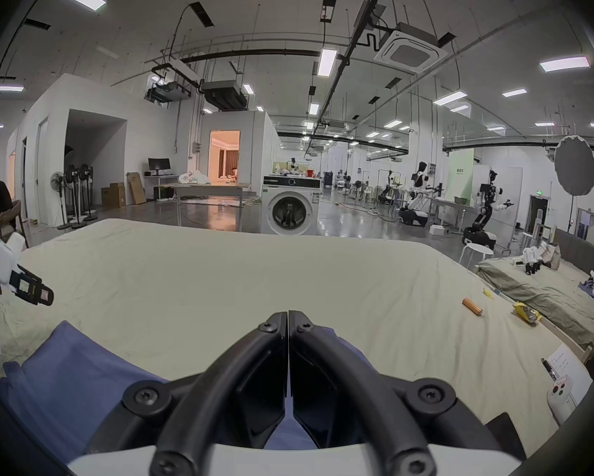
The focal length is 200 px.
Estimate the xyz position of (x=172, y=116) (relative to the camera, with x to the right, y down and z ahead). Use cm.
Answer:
(-426.3, -410.0, 513.4)

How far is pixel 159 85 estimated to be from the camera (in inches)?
148.81

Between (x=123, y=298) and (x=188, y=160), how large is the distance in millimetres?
6791

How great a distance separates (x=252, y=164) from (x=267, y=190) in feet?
16.867

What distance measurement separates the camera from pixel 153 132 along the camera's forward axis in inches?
177.83

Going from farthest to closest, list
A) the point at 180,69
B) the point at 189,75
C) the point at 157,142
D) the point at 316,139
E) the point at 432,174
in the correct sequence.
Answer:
1. the point at 316,139
2. the point at 432,174
3. the point at 157,142
4. the point at 189,75
5. the point at 180,69

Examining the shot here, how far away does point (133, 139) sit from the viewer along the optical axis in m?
3.839

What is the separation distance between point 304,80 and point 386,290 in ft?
30.149

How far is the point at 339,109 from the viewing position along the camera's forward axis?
7540mm

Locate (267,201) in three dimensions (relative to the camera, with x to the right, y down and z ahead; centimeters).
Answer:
(-29.9, -36.8, 201.8)

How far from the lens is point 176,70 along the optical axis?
10.225ft

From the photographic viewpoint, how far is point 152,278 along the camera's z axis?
1.537 ft

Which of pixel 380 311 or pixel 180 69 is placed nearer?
pixel 380 311

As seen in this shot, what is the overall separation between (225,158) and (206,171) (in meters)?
0.884

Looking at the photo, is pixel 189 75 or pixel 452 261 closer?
pixel 452 261

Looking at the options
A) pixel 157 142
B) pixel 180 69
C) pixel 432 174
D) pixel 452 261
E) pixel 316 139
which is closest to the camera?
pixel 452 261

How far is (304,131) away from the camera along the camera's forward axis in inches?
305.38

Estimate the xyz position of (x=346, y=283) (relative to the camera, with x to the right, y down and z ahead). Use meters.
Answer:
(0.144, 0.133, 0.571)

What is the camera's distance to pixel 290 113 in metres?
7.857

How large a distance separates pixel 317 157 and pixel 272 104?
3.433 meters

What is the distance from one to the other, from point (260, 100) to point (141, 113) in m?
5.421

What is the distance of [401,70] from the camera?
4883 millimetres

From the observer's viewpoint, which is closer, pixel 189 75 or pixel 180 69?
pixel 180 69
